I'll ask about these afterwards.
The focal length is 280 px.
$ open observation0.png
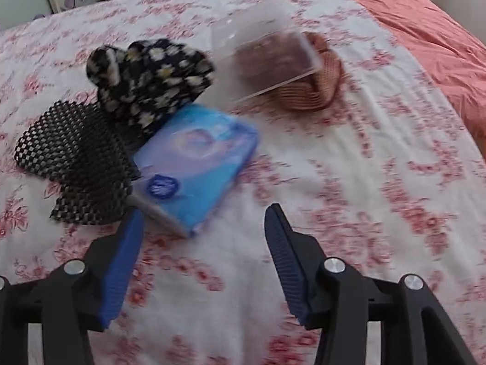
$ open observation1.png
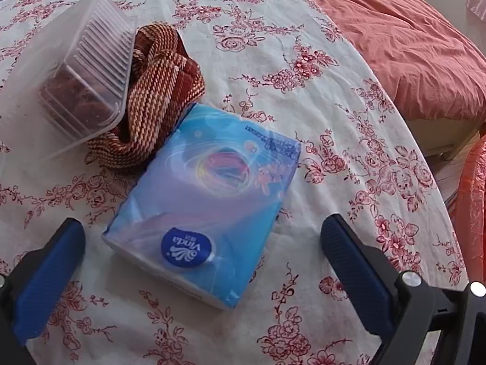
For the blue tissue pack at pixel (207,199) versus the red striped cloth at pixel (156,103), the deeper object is the red striped cloth.
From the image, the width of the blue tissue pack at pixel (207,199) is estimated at 52 millimeters.
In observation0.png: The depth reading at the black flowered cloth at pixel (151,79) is 161 millimeters.
